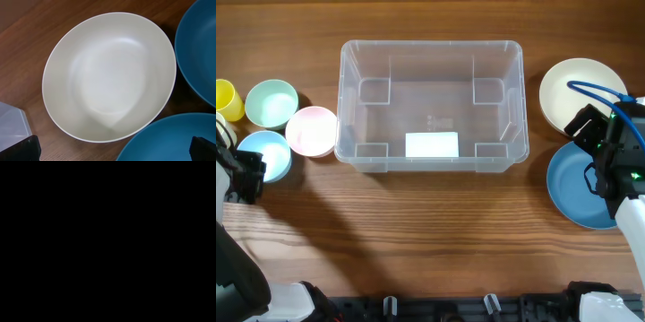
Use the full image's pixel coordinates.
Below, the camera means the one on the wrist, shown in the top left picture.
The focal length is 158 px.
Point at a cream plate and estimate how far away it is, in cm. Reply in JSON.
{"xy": [111, 77], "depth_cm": 27.2}
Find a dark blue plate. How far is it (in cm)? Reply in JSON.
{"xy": [171, 146], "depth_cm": 20.6}
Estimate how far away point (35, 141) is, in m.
0.09
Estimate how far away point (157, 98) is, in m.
0.22
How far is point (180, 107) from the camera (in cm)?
22.8
